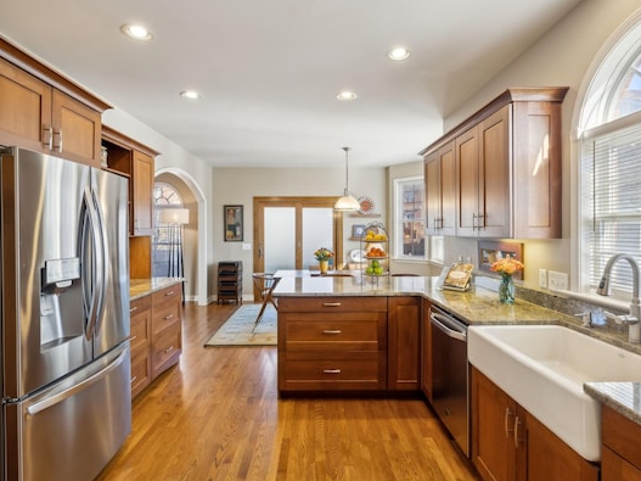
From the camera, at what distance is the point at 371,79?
10.1 ft

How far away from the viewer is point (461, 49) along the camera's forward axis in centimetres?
254

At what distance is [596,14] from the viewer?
193 centimetres

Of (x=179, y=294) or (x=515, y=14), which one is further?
(x=179, y=294)

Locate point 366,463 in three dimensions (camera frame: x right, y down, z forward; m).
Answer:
(0.27, 1.32, 2.22)

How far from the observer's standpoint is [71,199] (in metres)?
1.81

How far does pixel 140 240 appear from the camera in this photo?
3.79 m

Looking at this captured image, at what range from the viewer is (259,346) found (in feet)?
14.6

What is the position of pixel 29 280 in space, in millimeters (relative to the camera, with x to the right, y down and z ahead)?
(-1227, 169, 1588)

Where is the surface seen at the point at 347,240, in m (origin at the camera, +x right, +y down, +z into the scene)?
(0.53, 0.00, 7.38)

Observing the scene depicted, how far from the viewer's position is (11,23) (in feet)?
7.33

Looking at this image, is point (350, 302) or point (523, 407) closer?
point (523, 407)

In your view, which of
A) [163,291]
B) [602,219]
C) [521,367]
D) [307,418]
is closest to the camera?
[521,367]

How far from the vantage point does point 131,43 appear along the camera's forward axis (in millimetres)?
2468

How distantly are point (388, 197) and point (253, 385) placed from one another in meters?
4.87

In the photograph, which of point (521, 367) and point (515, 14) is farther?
point (515, 14)

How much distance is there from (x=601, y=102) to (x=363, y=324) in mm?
2079

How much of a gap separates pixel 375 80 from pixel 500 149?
4.17 feet

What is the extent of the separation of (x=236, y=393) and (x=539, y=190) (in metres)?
2.75

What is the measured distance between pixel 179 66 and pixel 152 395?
2.66 metres

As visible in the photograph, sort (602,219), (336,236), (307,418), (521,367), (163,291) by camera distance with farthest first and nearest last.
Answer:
1. (336,236)
2. (163,291)
3. (307,418)
4. (602,219)
5. (521,367)

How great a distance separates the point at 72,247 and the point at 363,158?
524 centimetres

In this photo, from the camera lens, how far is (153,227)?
3747mm
